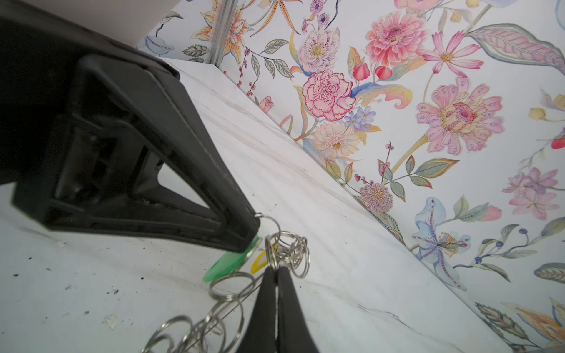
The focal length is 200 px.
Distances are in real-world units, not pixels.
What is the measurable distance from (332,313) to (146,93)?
1.163ft

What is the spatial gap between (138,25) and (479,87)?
0.58m

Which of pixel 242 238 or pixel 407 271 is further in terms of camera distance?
pixel 407 271

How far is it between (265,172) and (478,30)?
499 millimetres

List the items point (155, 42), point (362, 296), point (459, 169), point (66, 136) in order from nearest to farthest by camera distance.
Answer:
point (66, 136) → point (362, 296) → point (459, 169) → point (155, 42)

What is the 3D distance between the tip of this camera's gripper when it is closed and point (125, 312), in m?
0.20

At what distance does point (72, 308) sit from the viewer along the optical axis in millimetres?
183

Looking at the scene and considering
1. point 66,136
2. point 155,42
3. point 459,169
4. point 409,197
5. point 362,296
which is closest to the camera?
point 66,136

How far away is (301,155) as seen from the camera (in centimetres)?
58.7

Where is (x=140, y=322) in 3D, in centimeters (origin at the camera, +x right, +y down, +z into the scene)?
(-13.4, 14.6, 19.7)

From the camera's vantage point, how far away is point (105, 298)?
197 mm

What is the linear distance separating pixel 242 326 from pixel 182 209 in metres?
0.21

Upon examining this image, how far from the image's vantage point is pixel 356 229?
0.47m

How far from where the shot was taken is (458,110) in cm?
42.8

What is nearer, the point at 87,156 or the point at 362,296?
the point at 87,156

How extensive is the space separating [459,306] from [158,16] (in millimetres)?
710

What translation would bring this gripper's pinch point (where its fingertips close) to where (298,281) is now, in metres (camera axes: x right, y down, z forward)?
(0.037, 0.118, 0.215)

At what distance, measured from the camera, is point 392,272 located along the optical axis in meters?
0.43

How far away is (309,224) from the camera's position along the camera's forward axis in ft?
1.33

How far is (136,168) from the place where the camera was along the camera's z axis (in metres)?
0.09

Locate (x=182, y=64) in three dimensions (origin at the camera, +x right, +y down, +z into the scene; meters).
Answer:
(-0.287, -0.294, 0.610)

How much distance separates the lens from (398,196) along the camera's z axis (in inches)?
21.19

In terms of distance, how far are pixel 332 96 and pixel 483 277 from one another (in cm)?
56.4

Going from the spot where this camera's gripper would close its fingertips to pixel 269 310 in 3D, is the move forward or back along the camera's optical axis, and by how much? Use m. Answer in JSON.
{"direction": "back", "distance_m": 0.027}

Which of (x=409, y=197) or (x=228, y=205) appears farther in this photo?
(x=409, y=197)

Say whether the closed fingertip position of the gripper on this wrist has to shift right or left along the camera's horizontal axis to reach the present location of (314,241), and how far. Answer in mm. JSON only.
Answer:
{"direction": "right", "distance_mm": 77}

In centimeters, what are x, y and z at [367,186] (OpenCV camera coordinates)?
(27.0, 5.5, 57.8)
